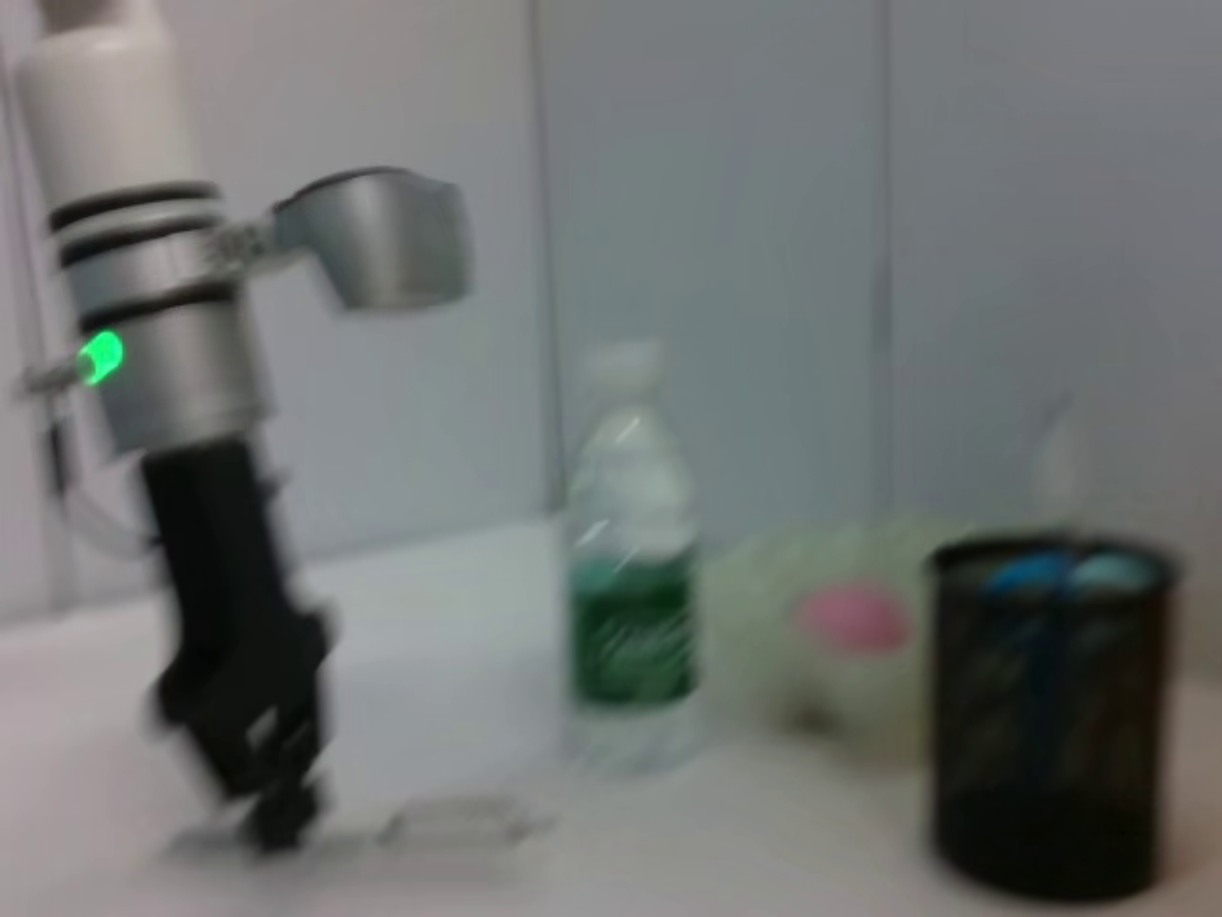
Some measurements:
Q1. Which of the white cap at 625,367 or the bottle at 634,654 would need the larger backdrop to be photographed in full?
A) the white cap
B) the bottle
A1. B

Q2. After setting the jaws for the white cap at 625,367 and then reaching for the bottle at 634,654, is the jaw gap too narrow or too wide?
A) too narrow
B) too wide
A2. A

